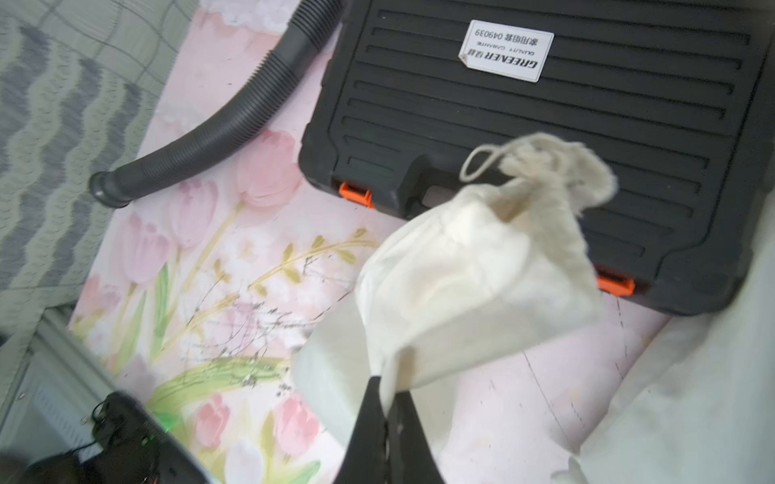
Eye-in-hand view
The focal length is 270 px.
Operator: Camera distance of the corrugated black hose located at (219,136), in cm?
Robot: 35.5 cm
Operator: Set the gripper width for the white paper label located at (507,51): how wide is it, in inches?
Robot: 1.6 in
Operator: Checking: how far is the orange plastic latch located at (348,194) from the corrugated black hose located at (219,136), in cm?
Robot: 21.5 cm
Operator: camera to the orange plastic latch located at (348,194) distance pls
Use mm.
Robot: 272 mm
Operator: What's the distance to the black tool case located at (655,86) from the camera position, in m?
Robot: 0.202 m
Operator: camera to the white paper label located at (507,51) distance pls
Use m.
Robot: 0.231 m
